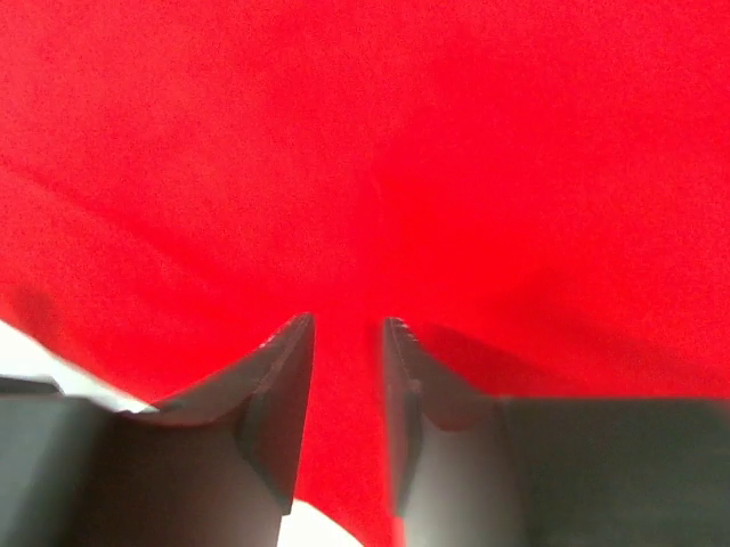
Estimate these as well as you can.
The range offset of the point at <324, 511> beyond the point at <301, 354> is 12 centimetres.
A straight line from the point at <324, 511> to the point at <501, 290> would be 15 centimetres long.
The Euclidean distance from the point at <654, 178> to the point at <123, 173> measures 25 centimetres.
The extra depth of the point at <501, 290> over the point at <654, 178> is 3 centimetres.
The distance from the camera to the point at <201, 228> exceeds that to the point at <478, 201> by 6 centimetres.
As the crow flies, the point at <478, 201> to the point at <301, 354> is 10 centimetres.
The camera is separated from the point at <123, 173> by 25 centimetres.
